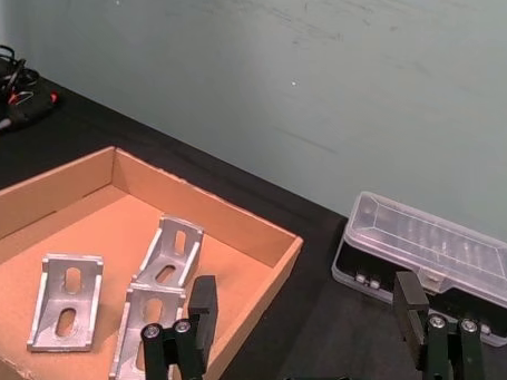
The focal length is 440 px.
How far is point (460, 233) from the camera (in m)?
0.412
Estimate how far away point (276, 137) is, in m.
0.800
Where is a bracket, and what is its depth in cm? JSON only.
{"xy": [76, 290], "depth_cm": 30.1}
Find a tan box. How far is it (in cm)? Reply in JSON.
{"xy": [98, 206], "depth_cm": 38.9}
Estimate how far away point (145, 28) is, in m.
0.855
